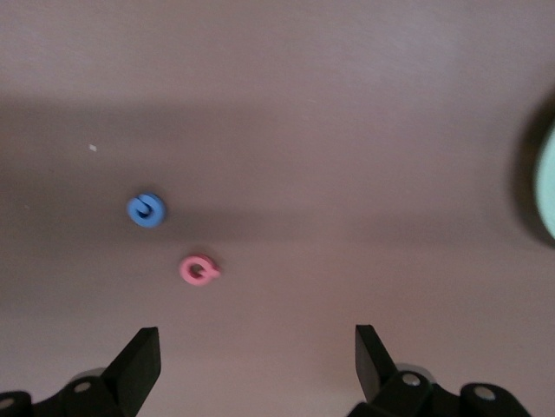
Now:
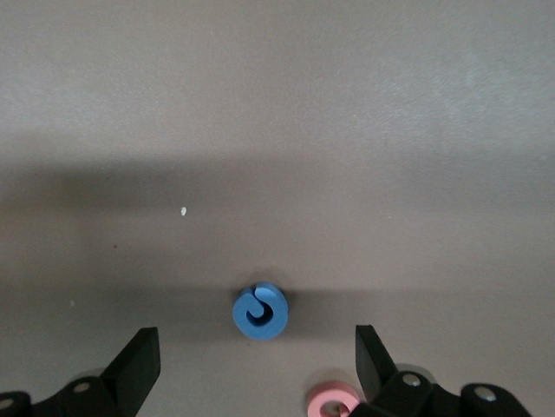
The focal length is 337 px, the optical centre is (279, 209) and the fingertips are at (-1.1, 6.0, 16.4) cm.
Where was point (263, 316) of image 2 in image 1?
[148, 213]
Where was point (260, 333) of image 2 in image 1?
[146, 222]
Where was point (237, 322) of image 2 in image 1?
[130, 215]
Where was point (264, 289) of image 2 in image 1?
[146, 196]
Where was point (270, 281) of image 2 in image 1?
[153, 192]
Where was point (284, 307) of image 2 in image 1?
[162, 208]
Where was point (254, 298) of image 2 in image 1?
[140, 201]
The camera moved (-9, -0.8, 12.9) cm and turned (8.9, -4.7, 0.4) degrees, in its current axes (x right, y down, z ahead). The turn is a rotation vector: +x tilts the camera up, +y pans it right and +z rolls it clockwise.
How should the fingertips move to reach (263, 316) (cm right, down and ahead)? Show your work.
Same point in image 1: (148, 213)
Lens distortion: small
With the camera's turn undone = (148, 213) rotated by (-8.9, 4.7, -0.4) degrees = (178, 266)
Parallax in x = 178 - 263 = -85 px
Pixels from centre = 178 - 279 = -101 px
Depth = (focal length * move right - pixels from centre * move ahead) / parallax = (337 * (-9) - (-101) * 12.9) / (-85) = (-3033 - (-1302.9)) / (-85) = -1730.1 / (-85) = 20.4 cm
Right of the camera = (x - centre x) * depth / focal length = (263 - 279) * 20.4 / 337 = -1.0 cm
Down from the camera = (y - centre y) * depth / focal length = (316 - 209) * 20.4 / 337 = 6.5 cm
Offset = (right, down, depth) - fingertips = (-1.0, 6.5, 20.4) - (-1.1, 6.0, 16.4) = (0.1, 0.5, 4.0) cm
Between the fingers? no
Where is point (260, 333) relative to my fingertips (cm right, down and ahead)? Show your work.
Same point in image 1: (146, 222)
Lens distortion: small
With the camera's turn undone = (146, 222) rotated by (-8.9, 4.7, -0.4) degrees = (175, 275)
Parallax in x = 175 - 260 = -85 px
Pixels from centre = 175 - 279 = -104 px
Depth = (focal length * move right - pixels from centre * move ahead) / parallax = (337 * (-9) - (-104) * 12.9) / (-85) = (-3033 - (-1341.6)) / (-85) = -1691.4 / (-85) = 19.9 cm
Right of the camera = (x - centre x) * depth / focal length = (260 - 279) * 19.9 / 337 = -1.1 cm
Down from the camera = (y - centre y) * depth / focal length = (333 - 209) * 19.9 / 337 = 7.3 cm
Offset = (right, down, depth) - fingertips = (-1.1, 7.3, 19.9) - (-1.1, 6.0, 16.4) = (0.0, 1.3, 3.5) cm
Between the fingers? no
